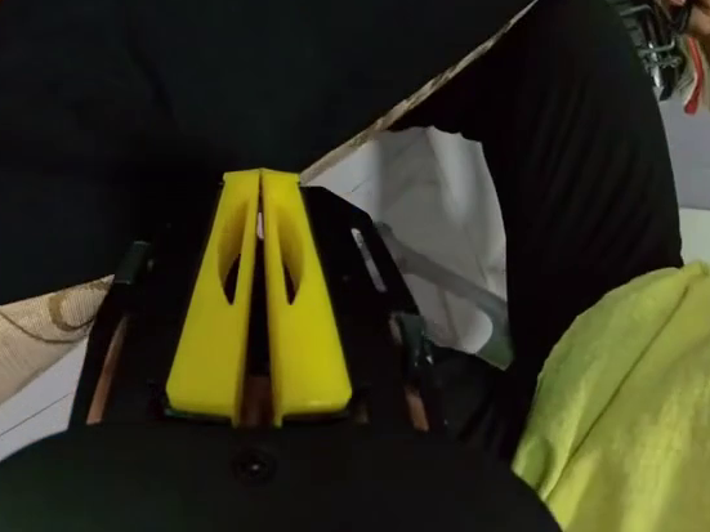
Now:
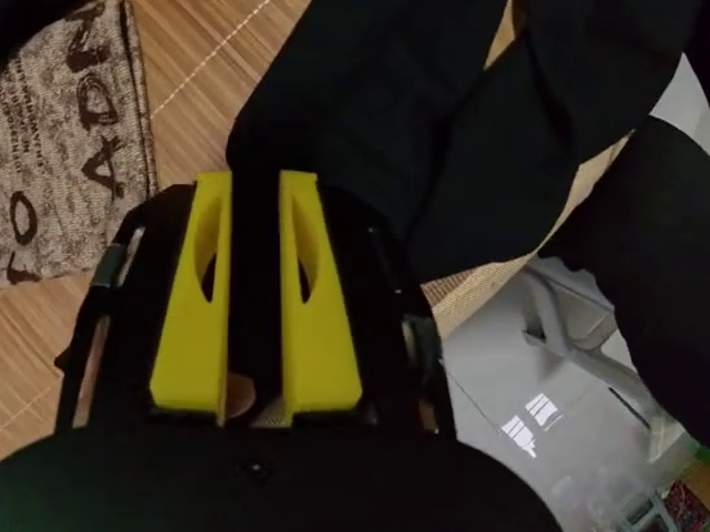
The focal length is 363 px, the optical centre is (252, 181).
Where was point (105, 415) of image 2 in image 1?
on the gripper
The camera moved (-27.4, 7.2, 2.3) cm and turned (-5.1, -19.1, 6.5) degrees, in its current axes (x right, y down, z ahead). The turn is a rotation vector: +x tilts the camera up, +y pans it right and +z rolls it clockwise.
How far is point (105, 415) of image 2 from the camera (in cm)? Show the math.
In image 1: it moves with the camera, so can't triangulate
Estimated depth ≈ 5.5 cm
